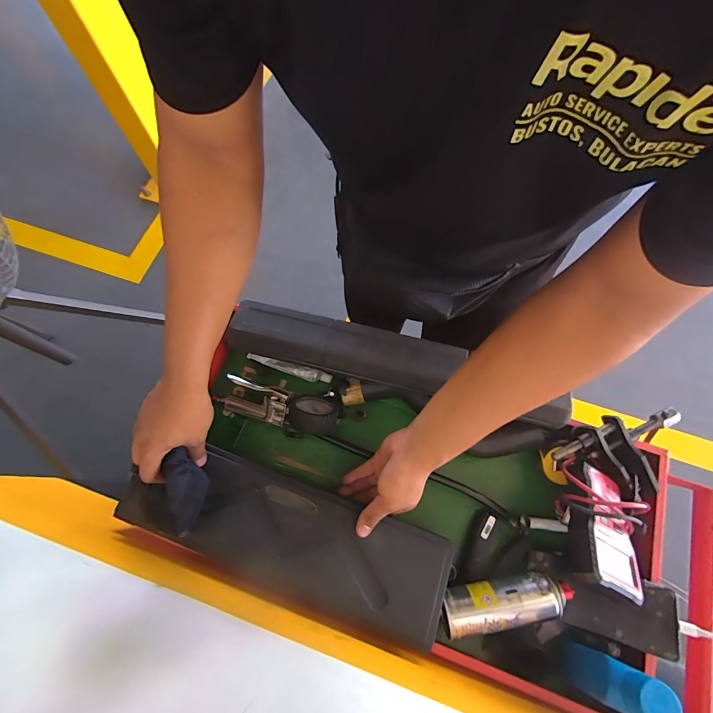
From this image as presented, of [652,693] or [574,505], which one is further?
[574,505]

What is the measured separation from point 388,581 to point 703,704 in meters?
0.385

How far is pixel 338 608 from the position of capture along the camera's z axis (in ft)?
1.382

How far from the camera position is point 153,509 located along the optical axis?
1.441 feet

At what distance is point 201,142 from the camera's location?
0.304 m

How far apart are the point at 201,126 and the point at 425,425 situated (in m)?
0.354

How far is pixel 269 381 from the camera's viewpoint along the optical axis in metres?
0.605

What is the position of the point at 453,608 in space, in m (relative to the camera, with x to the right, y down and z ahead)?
(0.117, 0.305, 0.431)

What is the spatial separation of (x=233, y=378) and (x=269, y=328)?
12.0 cm

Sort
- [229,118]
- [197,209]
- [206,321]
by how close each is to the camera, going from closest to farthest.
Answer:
1. [229,118]
2. [197,209]
3. [206,321]

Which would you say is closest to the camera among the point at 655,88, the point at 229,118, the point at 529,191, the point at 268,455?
the point at 655,88

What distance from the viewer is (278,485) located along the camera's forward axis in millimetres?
470

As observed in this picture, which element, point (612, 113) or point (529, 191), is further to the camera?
point (529, 191)

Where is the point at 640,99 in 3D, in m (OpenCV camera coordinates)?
(0.129, -0.117, 0.162)

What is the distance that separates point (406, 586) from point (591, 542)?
0.218m

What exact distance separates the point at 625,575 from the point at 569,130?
482 millimetres

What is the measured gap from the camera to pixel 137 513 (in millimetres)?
450

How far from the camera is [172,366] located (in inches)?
15.21

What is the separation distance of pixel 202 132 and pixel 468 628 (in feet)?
1.917

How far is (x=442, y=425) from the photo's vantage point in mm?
381

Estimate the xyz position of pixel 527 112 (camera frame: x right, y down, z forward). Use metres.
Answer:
(0.087, -0.125, 0.182)

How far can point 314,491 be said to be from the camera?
47.1 centimetres

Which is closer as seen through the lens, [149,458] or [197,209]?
[197,209]
